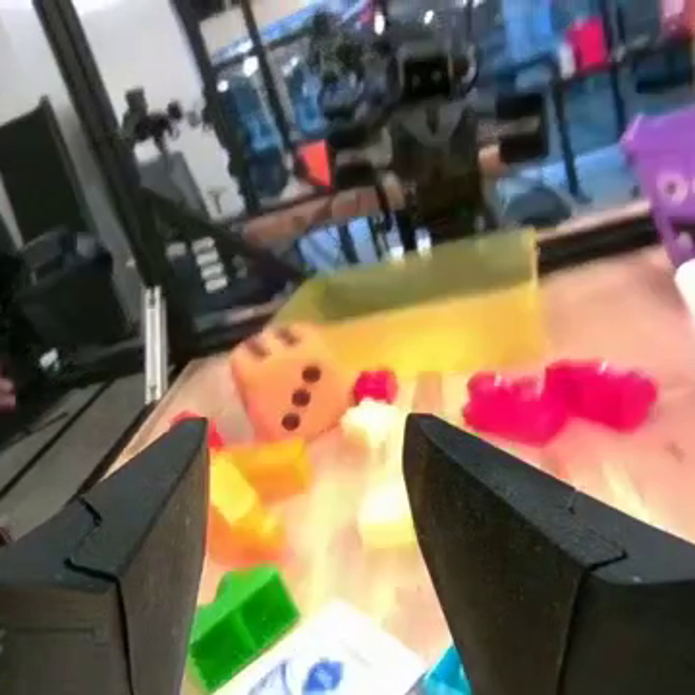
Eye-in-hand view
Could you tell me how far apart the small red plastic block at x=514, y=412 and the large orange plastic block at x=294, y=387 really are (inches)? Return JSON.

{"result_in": 6.6}

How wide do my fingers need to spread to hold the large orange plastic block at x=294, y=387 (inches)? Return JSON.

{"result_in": 3.2}

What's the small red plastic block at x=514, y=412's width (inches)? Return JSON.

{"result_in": 1.6}

